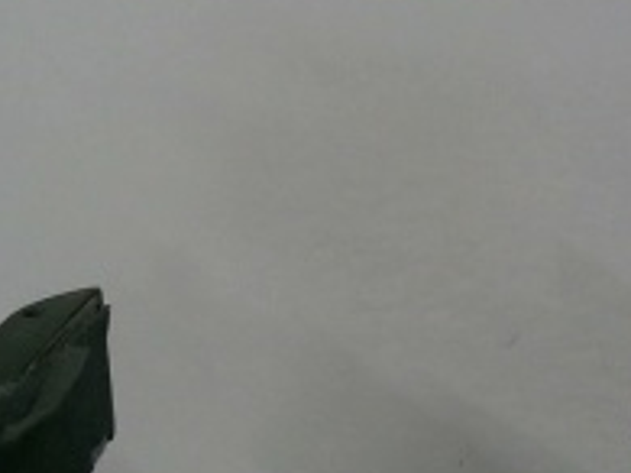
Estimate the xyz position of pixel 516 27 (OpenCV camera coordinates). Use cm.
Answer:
(5.1, -5.3, 18.2)

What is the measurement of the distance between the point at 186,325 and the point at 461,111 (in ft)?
0.268

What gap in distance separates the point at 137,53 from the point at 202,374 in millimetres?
88

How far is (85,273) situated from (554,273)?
0.101 metres

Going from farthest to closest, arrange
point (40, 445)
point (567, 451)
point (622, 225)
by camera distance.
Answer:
point (622, 225) → point (567, 451) → point (40, 445)

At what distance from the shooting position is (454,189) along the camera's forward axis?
0.523 ft

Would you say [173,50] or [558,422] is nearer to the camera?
[558,422]

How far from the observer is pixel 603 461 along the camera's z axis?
130 mm

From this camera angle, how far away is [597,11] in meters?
0.184

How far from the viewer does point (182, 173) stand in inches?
6.45

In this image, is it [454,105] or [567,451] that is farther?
[454,105]

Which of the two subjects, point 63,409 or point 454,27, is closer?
point 63,409

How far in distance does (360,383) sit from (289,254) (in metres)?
0.033

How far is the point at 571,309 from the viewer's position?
145 millimetres

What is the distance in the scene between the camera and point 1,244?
15.8cm

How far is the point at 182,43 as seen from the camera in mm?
183

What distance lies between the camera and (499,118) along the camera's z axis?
168 mm

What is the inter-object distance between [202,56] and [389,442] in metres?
0.106

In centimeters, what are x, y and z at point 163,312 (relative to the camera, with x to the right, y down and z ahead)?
(-3.2, 1.6, 14.7)

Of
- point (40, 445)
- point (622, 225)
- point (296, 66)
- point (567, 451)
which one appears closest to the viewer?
point (40, 445)

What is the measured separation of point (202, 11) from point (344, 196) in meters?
0.068

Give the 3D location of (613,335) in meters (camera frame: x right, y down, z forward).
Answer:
(0.061, 0.020, 0.142)

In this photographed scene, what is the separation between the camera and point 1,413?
0.066 meters
